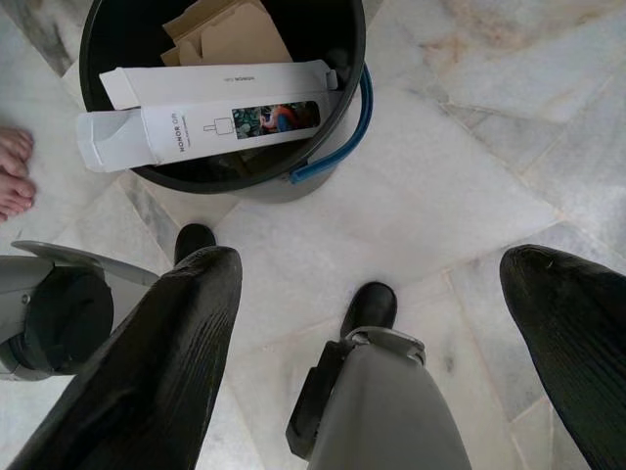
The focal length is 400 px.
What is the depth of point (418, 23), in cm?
62.3
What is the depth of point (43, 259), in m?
0.28
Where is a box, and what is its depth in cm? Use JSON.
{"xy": [210, 113], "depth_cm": 43.0}
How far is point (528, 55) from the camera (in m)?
0.60
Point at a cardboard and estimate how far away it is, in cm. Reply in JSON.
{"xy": [228, 28], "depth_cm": 47.2}
